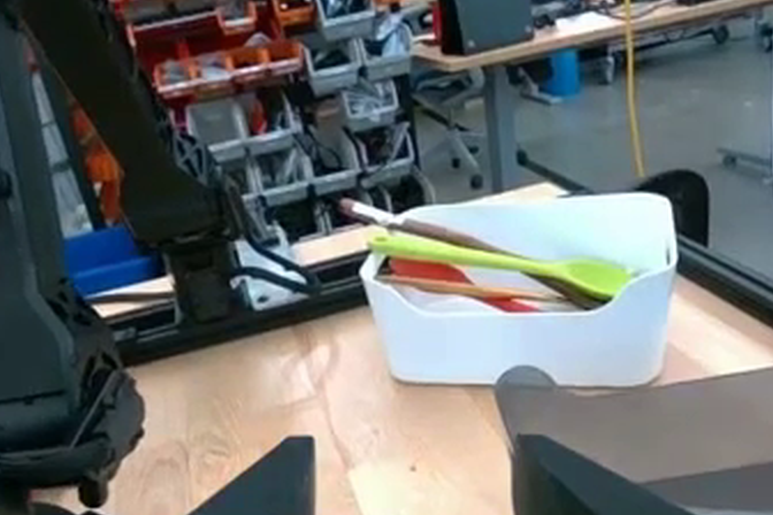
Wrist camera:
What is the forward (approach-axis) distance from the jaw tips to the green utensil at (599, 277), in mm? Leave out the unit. 403
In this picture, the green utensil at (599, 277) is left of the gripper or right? right
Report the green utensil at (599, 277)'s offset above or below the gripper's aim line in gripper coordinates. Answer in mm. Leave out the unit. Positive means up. -86
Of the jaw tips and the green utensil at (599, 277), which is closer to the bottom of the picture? the jaw tips
